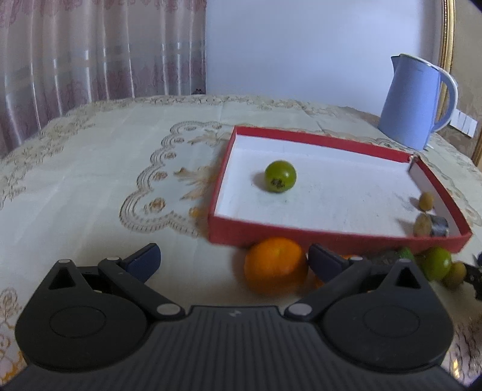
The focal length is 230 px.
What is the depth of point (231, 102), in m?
0.510
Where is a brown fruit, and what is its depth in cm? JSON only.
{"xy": [425, 201], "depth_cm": 21.9}
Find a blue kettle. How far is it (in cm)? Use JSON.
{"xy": [407, 118], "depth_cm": 40.2}
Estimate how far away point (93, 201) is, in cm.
21.5
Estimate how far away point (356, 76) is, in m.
0.885
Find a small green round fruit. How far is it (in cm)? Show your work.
Pixel: (280, 174)
Endpoints: (264, 176), (296, 176)
Size in the image = 296 - 264 = 32 px
Real size ≈ 3.3 cm
Distance from the camera = focal length × real size / size in the image = 230 × 3.3 / 32 = 23.7 cm
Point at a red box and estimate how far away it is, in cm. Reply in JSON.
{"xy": [375, 182], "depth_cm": 27.3}
